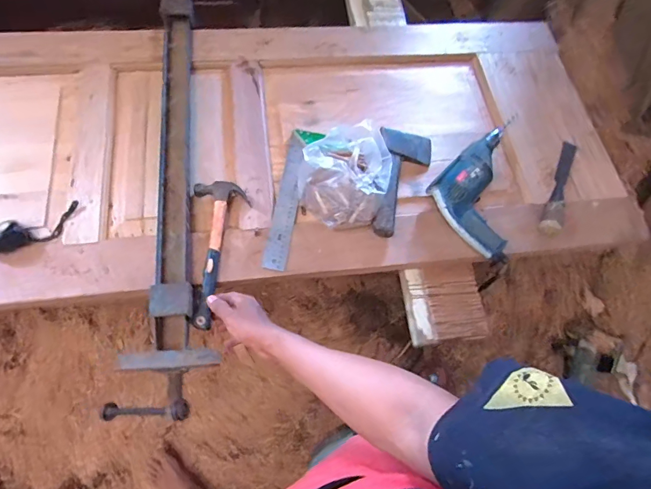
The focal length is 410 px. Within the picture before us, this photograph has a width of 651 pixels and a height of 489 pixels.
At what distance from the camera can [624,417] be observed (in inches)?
10.06

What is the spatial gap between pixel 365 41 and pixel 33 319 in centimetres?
141.4

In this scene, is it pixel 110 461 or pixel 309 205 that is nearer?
pixel 309 205

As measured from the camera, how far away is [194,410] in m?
1.376

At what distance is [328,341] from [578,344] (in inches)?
35.36

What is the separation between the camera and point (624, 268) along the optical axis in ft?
5.523

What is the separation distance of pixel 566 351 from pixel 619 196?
85.7cm

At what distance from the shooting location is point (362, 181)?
73.8 cm

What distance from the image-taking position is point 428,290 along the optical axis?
788 millimetres

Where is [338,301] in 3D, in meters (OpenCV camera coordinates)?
(0.047, 0.220, 1.576)

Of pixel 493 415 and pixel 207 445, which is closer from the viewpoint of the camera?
pixel 493 415

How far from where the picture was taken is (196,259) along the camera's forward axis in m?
0.711

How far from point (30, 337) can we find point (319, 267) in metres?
1.224

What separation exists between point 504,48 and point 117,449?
5.405ft

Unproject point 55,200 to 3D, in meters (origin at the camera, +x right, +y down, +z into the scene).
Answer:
(-0.513, -0.083, 0.754)

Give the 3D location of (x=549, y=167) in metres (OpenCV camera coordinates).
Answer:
(0.481, -0.165, 0.895)

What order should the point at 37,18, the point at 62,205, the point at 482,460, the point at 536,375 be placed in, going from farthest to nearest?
the point at 37,18 → the point at 62,205 → the point at 536,375 → the point at 482,460

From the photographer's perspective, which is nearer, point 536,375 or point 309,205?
point 536,375

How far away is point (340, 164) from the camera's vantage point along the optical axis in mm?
734

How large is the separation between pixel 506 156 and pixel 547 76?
0.299m

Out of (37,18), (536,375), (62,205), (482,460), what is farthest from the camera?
(37,18)

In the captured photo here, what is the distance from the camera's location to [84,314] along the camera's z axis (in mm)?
1396

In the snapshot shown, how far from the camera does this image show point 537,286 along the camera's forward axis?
1.574m
